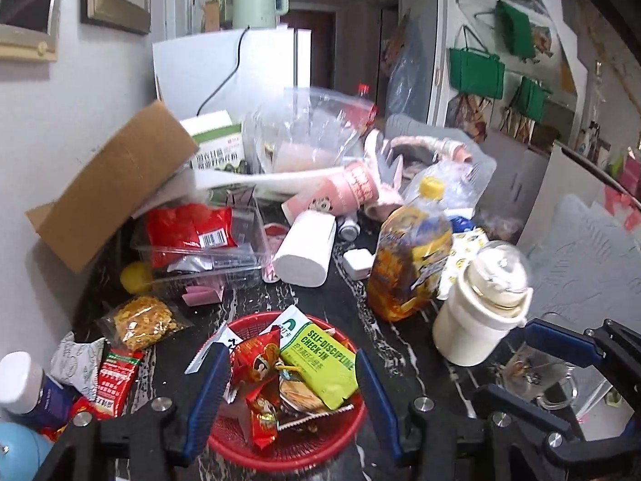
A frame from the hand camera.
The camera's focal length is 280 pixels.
<question>From the green packet near column 325, row 364 to the red bowl near column 294, row 451: what is the 3D move in camera-relative left/right, up/down and forward/back?</question>
<answer>Left: 3 cm, then down: 9 cm, then back: 1 cm</answer>
<question>Moving the white-capped jar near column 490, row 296 horizontally to reach the red bowl near column 294, row 451: right or left?</question>
<answer>Left</answer>
<question>With respect to the cardboard box near column 153, row 144, is the white-capped jar on the right or the left as seen in the photo?</question>
<answer>Right</answer>
<question>Estimate the width of the green packet: is it above 1.9 cm?</question>
<answer>Yes</answer>
<question>As the frame is displayed, does the red bowl near column 294, row 451 sit down or up from the cardboard box near column 153, row 144?</question>
<answer>Down</answer>
<question>Toward the cardboard box near column 153, row 144, does the white-capped jar need to move up or down in the image?</question>
<answer>Up</answer>
